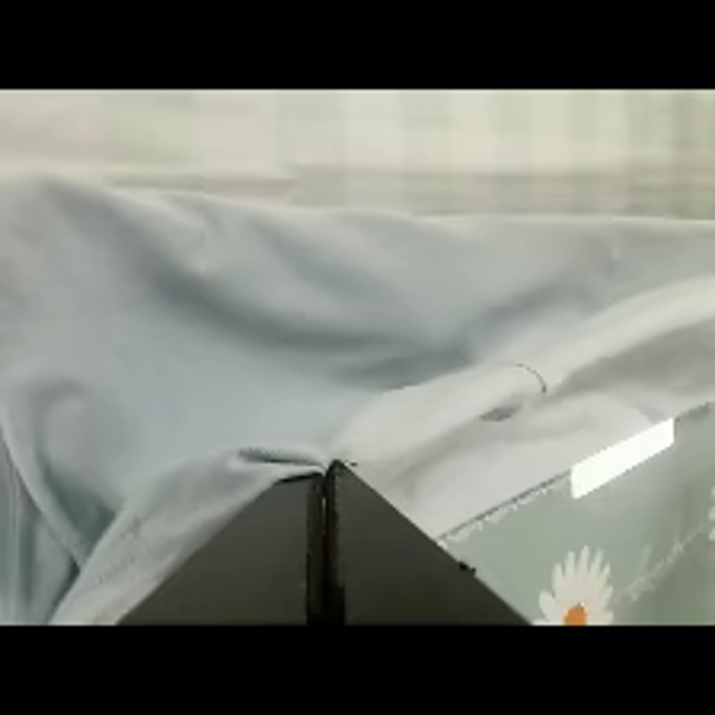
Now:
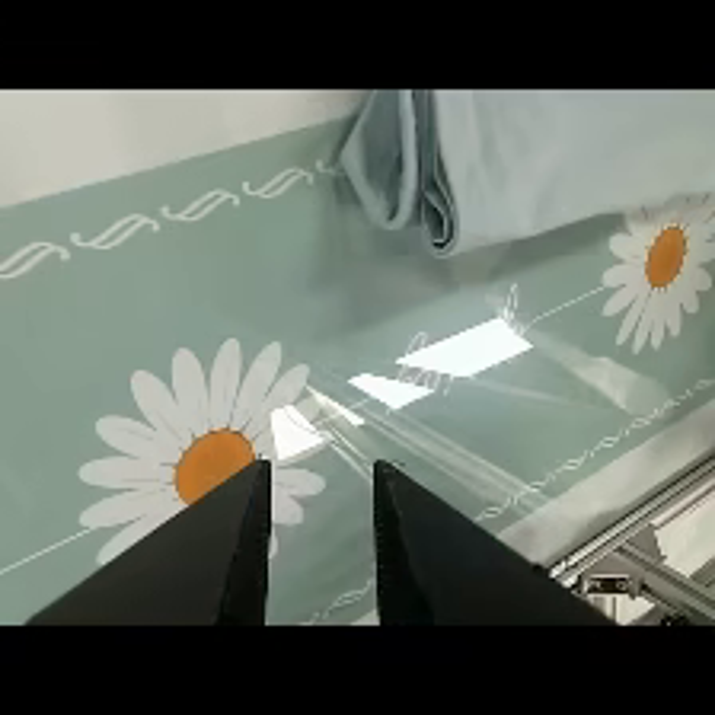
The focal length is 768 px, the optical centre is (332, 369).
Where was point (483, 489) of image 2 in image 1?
out of view
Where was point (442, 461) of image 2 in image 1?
out of view
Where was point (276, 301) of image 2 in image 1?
out of view
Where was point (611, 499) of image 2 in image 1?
out of view
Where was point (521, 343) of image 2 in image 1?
out of view
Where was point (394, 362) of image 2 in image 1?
out of view
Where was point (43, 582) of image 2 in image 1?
out of view
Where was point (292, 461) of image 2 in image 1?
out of view
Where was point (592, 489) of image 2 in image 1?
out of view
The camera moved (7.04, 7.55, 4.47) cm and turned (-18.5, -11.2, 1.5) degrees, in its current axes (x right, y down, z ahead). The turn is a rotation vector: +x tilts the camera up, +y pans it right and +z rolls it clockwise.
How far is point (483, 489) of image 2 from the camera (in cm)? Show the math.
In image 1: out of view, so can't triangulate
Estimated depth ~ 43.8 cm
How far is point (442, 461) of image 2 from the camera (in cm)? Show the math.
In image 1: out of view, so can't triangulate
Estimated depth ~ 41.2 cm
